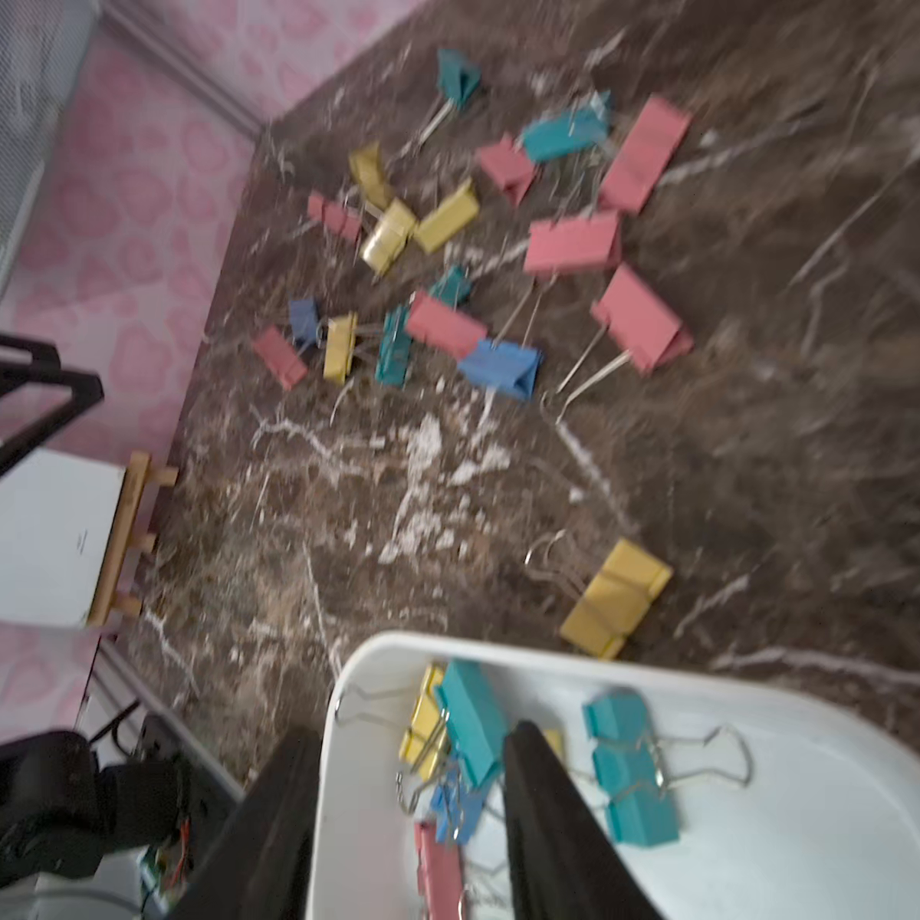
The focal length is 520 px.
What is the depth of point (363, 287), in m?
0.471
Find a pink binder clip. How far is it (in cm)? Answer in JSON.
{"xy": [661, 126], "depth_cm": 28.4}
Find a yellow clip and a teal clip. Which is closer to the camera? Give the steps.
Yellow clip: at (456, 212), depth: about 39.0 cm
Teal clip: at (466, 698), depth: about 25.4 cm
Comparison: 25.4 < 39.0
Answer: teal clip
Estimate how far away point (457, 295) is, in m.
0.369
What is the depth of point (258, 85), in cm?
72.5
